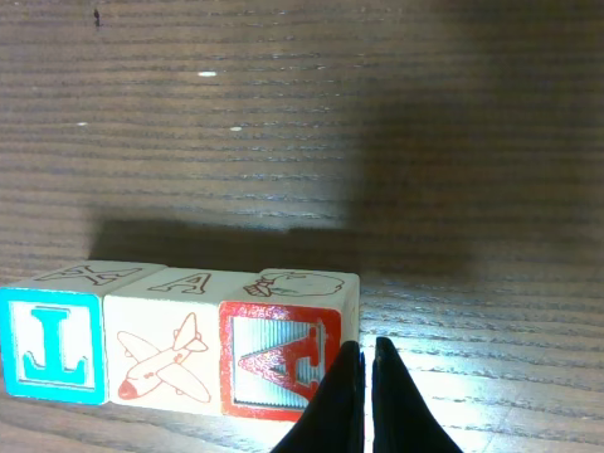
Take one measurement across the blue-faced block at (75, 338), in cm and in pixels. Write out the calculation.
Physical size: about 3.9 cm
Edge pixels: (72, 402), (80, 263)
Size in pixels = sqrt((80 - 72)^2 + (402 - 263)^2) = 139 px
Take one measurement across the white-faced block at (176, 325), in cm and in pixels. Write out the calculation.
Physical size: about 3.9 cm
Edge pixels: (169, 409), (181, 268)
Size in pixels = sqrt((181 - 169)^2 + (409 - 268)^2) = 142 px
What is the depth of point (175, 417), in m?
0.14
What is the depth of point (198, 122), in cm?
12.1
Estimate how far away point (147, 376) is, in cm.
10.1
